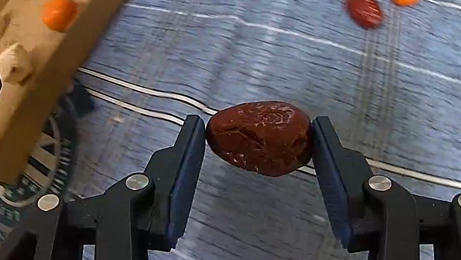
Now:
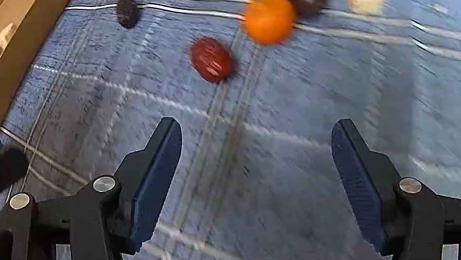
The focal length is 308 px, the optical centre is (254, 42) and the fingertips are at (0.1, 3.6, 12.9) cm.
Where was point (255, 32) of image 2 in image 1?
out of view
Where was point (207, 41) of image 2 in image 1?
out of view
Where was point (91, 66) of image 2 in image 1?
[222, 7]
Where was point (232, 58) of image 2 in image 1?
[382, 10]
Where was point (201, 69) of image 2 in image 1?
[357, 17]
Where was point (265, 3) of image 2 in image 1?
out of view
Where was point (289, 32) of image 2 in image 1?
out of view
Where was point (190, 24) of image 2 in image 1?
out of view
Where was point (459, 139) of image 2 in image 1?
out of view
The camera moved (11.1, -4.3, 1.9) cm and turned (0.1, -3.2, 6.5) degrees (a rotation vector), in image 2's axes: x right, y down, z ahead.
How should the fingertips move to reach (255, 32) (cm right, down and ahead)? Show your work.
Same point in image 1: out of view, so can't triangulate
Depth ≈ 17.8 cm
Right of the camera = (x - centre x) · depth / focal length = (255 - 254) · 17.8 / 308 = 0.1 cm
Down from the camera = (y - centre y) · depth / focal length = (32 - 42) · 17.8 / 308 = -0.6 cm
Offset = (right, down, depth) - fingertips = (0.1, -0.6, 17.8) - (0.1, 3.6, 12.9) = (0.0, -4.2, 4.9) cm
Would the fingertips close on that exact spot? no
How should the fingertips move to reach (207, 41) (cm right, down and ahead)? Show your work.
Same point in image 1: out of view, so can't triangulate
Depth ≈ 18.4 cm
Right of the camera = (x - centre x) · depth / focal length = (207 - 254) · 18.4 / 308 = -2.8 cm
Down from the camera = (y - centre y) · depth / focal length = (41 - 42) · 18.4 / 308 = -0.1 cm
Offset = (right, down, depth) - fingertips = (-2.8, -0.1, 18.4) - (0.1, 3.6, 12.9) = (-2.9, -3.7, 5.5) cm
Would the fingertips close on that exact spot? no
